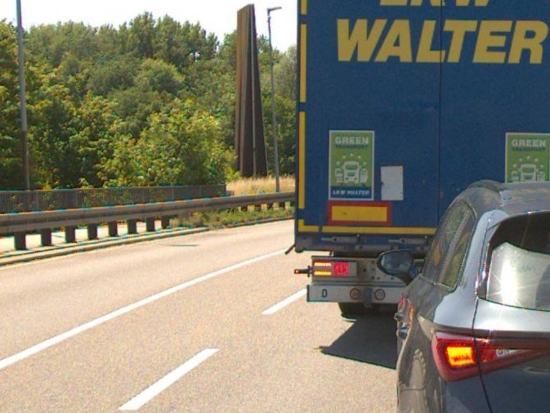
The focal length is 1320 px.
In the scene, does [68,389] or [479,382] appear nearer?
[479,382]

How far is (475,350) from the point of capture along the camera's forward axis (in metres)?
4.32

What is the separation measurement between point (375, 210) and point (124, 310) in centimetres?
427

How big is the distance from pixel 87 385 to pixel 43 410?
94 cm

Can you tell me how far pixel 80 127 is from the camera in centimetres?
4792

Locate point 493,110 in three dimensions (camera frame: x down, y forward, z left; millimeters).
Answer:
(-789, 11299, -1885)

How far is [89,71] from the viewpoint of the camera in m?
49.1

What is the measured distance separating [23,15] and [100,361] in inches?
928

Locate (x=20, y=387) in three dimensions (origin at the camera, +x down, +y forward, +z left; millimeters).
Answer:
(1200, 9415, 1765)

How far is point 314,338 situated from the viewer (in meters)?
12.0

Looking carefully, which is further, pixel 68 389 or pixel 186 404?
pixel 68 389

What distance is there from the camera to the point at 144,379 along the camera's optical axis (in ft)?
31.9

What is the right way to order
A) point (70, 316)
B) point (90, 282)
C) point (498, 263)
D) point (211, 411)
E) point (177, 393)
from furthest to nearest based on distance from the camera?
point (90, 282)
point (70, 316)
point (177, 393)
point (211, 411)
point (498, 263)

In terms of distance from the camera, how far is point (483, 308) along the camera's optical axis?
4.37m

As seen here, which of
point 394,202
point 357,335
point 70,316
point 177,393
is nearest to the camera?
point 177,393

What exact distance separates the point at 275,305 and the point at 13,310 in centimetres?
289

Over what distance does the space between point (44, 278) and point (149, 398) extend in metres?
10.6

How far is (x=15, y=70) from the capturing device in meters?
35.9

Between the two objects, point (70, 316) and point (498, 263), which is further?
point (70, 316)

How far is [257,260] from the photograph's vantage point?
903 inches

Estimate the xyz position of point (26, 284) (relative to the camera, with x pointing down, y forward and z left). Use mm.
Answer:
(1008, 18519, 3403)

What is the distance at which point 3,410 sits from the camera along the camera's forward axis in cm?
862

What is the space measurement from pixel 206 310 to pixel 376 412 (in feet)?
21.4
